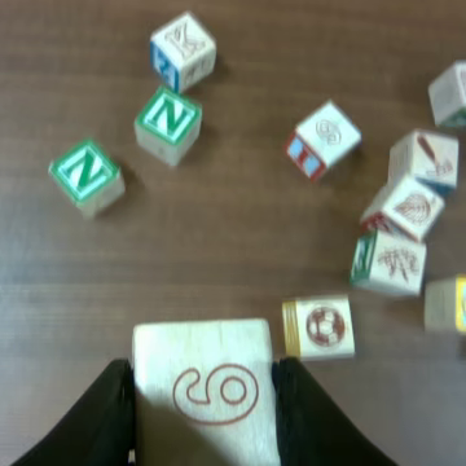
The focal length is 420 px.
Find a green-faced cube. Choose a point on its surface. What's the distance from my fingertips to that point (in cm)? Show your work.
Where the fingertips would meet: at (203, 382), depth ≈ 9.5 cm
Green-faced cube: at (168, 122), depth ≈ 24.3 cm
Ahead = object depth - fingertip depth = 24.3 - 9.5 = 14.8 cm
Right of the fingertips ≈ -2.1 cm
Down from the fingertips ≈ -9.8 cm
Total distance = √(ahead² + right² + down²) = √(14.8² + (-2.1)² + (-9.8)²) = 17.9 cm
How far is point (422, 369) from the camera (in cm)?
25.4
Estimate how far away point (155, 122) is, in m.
0.243
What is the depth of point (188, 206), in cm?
26.5
